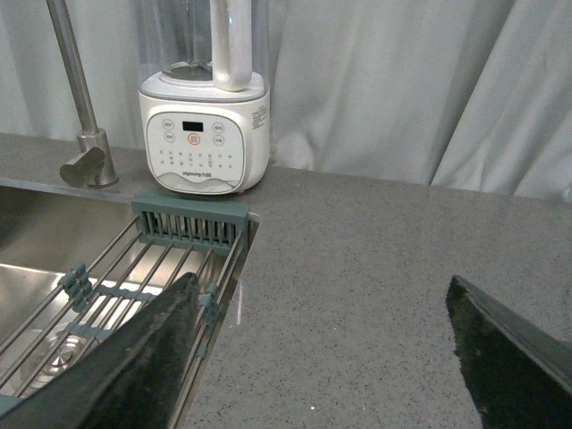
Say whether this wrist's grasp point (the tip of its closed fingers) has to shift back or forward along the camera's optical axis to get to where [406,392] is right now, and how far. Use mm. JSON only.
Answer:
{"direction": "forward", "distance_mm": 235}

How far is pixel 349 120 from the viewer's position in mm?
654

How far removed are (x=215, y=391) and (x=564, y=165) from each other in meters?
0.69

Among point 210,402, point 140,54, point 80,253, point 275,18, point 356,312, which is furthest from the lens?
point 80,253

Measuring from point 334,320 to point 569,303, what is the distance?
0.31 metres

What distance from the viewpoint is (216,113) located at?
0.50 metres

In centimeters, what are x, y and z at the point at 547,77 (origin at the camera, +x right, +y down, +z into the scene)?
(43.0, -23.4, 58.0)

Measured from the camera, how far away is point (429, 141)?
0.65 meters

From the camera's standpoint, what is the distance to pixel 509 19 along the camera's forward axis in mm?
529

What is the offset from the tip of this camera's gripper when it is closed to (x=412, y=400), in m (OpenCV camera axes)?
(0.108, 0.151, 0.228)

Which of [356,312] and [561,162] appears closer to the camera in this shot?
[356,312]

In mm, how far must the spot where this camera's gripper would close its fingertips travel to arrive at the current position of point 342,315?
326

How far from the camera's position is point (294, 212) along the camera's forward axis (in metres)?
0.58

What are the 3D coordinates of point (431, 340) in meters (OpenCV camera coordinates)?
(0.159, 0.132, 0.388)

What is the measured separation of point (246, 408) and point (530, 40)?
656 millimetres

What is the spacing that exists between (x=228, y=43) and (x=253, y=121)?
11.2cm

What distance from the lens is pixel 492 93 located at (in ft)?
1.93

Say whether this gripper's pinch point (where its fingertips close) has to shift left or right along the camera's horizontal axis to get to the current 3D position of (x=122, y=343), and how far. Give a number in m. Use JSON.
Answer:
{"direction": "left", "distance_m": 0.042}

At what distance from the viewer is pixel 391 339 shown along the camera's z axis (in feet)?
1.27

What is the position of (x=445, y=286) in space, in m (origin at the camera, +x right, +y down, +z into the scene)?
(0.206, 0.086, 0.458)

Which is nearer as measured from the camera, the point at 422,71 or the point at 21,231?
the point at 422,71

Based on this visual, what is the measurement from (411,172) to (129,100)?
567 millimetres

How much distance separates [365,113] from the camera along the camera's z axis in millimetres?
637

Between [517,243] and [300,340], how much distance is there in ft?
1.29

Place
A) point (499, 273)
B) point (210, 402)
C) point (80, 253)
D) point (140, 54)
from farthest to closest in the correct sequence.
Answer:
point (80, 253), point (140, 54), point (499, 273), point (210, 402)

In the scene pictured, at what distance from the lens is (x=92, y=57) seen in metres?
0.66
